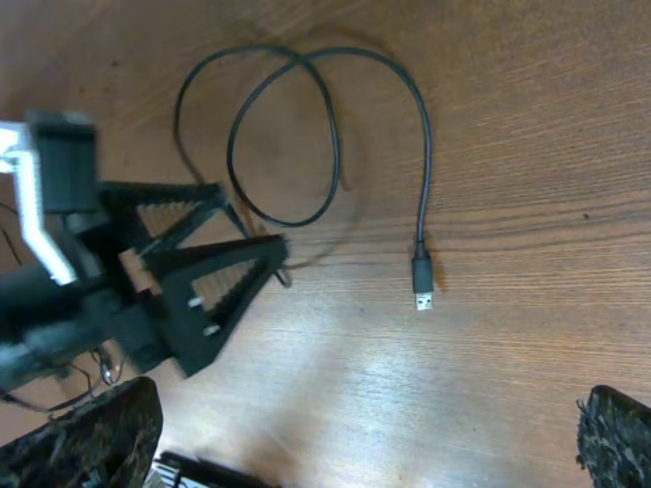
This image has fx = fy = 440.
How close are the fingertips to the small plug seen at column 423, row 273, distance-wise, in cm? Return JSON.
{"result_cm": 22.1}

